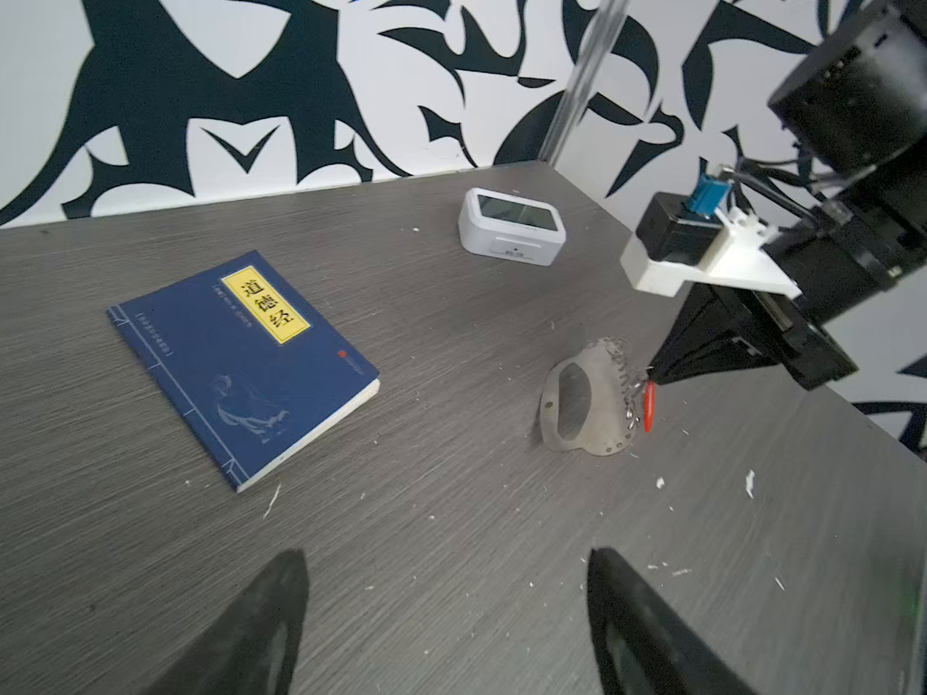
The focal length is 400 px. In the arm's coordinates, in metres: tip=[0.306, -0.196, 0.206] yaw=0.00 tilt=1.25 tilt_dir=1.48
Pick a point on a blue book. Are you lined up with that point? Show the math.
Blue book: pixel (258, 371)
Spot straight below the gripper: (355, 689)
Gap right in the image: about -0.104 m
Gap up in the image: about 0.184 m
Image right, in the arm's axes = (cos(yaw), sin(yaw)) = (cos(0.00), sin(0.00)) = (1.000, 0.000)
Image up, in the arm's axes = (-sin(yaw), cos(yaw)) = (0.000, 1.000)
Move = gap right * image right + gap up * image up = -0.104 * (1.000, 0.000) + 0.184 * (0.000, 1.000) = (-0.104, 0.184) m
Target = tip + move = (0.306, -0.196) + (-0.104, 0.184) = (0.202, -0.012) m
Distance to move = sqrt((-0.104)^2 + 0.184^2) = 0.211 m
Lined up (within 0.02 m)? 0.211 >= 0.02, so no
